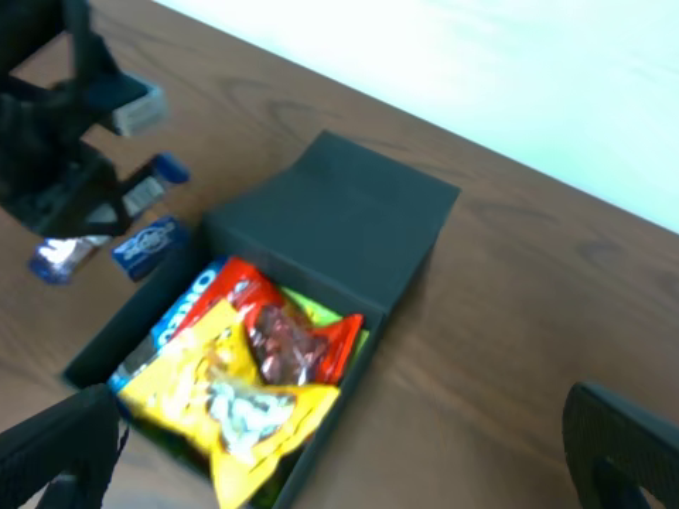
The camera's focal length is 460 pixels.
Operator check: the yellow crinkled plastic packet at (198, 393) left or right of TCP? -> left
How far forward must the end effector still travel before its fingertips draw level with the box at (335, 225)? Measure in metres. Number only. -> 0.390
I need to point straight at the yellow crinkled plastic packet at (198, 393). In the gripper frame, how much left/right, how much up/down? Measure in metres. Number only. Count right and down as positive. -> -0.107, 0.177
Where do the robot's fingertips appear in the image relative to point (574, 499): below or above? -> above
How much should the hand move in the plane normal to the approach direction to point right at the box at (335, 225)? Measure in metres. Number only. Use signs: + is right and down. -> -0.001, 0.108
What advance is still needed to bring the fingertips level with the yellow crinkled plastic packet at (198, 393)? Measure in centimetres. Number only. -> 20.6
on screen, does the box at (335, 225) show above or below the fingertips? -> above
